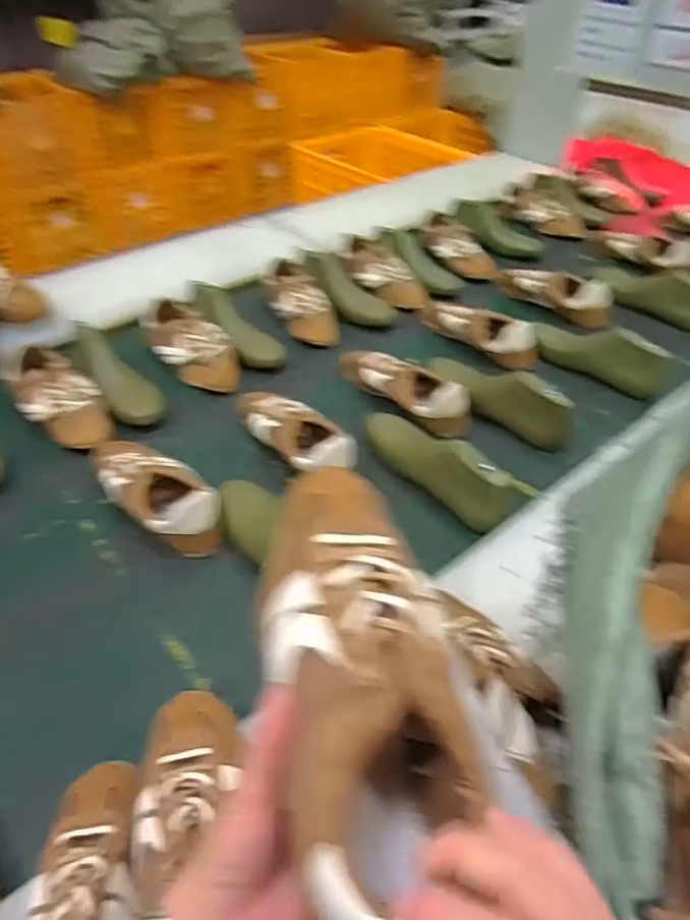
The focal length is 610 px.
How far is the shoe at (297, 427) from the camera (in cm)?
92.3
